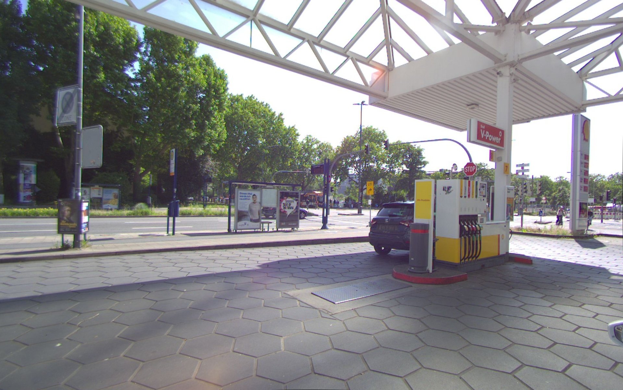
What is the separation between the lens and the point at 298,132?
203 feet

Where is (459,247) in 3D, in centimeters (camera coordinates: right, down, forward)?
(310, 102, 678)

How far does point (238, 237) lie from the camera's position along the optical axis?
456 inches

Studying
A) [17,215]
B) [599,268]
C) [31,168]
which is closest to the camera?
[599,268]

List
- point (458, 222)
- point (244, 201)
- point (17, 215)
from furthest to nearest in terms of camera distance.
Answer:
point (17, 215), point (244, 201), point (458, 222)

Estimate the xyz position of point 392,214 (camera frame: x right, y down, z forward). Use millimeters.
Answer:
(2061, 439, 8331)

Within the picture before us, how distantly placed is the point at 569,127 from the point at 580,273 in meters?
13.5

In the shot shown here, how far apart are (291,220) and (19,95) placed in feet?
102

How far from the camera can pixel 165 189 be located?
40.9 meters

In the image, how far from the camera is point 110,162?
39.7m

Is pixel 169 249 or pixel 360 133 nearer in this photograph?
pixel 169 249

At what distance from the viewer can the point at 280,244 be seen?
33.8 feet

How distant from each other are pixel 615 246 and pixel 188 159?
40.4 meters

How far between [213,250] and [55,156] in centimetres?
4071

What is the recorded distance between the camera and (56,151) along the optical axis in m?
34.1

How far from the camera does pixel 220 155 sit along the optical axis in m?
55.7

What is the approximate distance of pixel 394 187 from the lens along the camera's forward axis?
245 ft

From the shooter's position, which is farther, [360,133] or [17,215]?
[360,133]

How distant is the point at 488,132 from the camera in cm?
777

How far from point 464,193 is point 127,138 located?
37290 mm

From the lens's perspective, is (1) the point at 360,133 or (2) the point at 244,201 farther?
(1) the point at 360,133

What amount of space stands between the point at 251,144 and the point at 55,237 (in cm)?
4659

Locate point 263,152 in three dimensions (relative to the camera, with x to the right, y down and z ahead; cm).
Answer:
(-871, -740, 5556)
